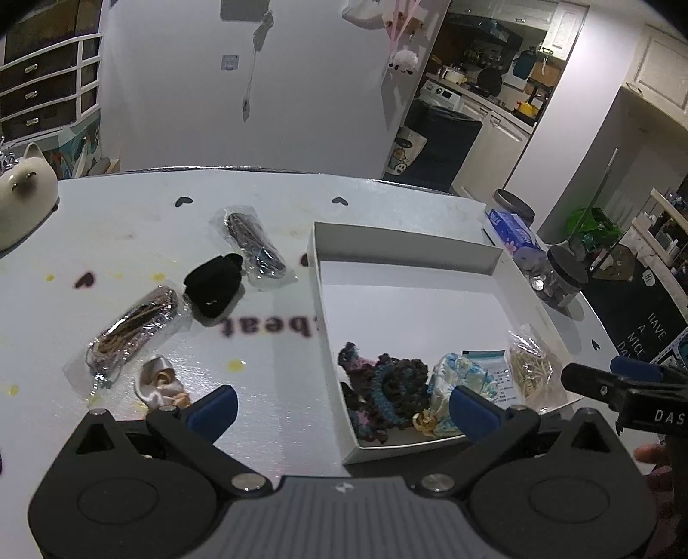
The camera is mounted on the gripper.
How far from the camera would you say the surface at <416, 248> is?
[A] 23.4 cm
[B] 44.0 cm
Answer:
B
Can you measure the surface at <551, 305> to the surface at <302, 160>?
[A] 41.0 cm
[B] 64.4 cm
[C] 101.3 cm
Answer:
C
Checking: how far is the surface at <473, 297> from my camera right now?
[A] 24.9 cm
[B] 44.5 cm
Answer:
B
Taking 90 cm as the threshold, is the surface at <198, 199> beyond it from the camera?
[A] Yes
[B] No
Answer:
B
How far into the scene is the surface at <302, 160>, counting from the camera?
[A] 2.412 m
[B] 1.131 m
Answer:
B
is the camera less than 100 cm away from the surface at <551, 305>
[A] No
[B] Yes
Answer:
B
